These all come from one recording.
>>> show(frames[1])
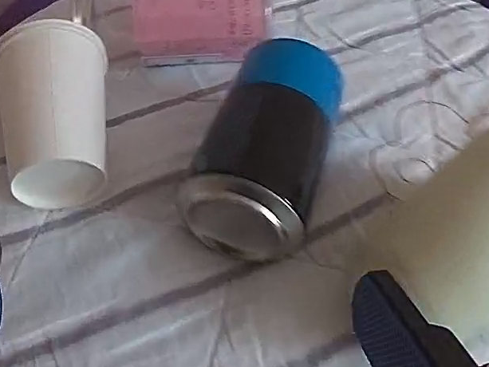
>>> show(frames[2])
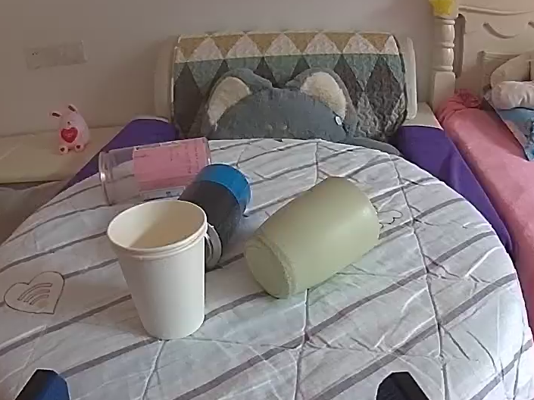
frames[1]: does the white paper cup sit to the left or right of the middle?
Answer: left
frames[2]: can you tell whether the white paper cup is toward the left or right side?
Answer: left
